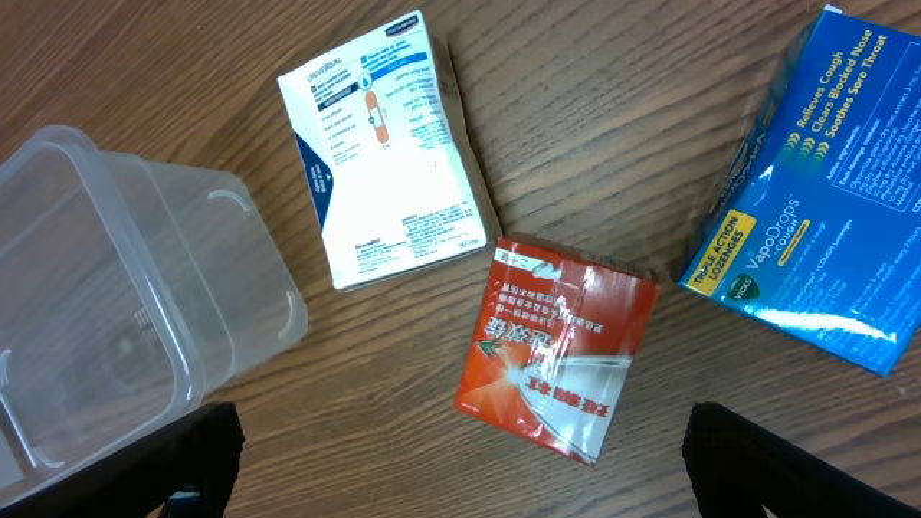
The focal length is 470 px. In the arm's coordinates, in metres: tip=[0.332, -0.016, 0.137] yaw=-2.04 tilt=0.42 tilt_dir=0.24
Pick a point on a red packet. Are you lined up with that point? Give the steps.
Red packet: pixel (567, 308)
Spot straight below the gripper: (531, 307)
Offset right in the picture ≈ 0.015 m
Offset up in the picture ≈ 0.001 m
Picture right, in the arm's axes = (cos(yaw), sin(yaw)) = (cos(-2.04), sin(-2.04)) = (-0.452, -0.892)
Picture up, in the arm's axes = (-sin(yaw), cos(yaw)) = (0.892, -0.452)
Move = offset right * picture right + offset up * picture up = 0.015 * (-0.452, -0.892) + 0.001 * (0.892, -0.452) = (-0.006, -0.014) m
New position = tip + move = (0.332, -0.016) + (-0.006, -0.014) = (0.326, -0.030) m
Distance to move = sqrt((-0.006)^2 + (-0.014)^2) = 0.015 m
Lined up (within 0.02 m)? 0.015 < 0.02, so yes
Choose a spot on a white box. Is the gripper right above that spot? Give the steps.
White box: pixel (371, 100)
Spot straight below the gripper: (531, 307)
Offset right in the picture ≈ -0.073 m
Offset up in the picture ≈ 0.092 m
Picture right, in the arm's axes = (cos(yaw), sin(yaw)) = (cos(-2.04), sin(-2.04)) = (-0.452, -0.892)
Picture up, in the arm's axes = (-sin(yaw), cos(yaw)) = (0.892, -0.452)
Move = offset right * picture right + offset up * picture up = -0.073 * (-0.452, -0.892) + 0.092 * (0.892, -0.452) = (0.115, 0.024) m
New position = tip + move = (0.332, -0.016) + (0.115, 0.024) = (0.447, 0.008) m
Distance to move = sqrt(0.115^2 + 0.024^2) = 0.117 m
Lined up (within 0.02 m)? 0.117 >= 0.02, so no
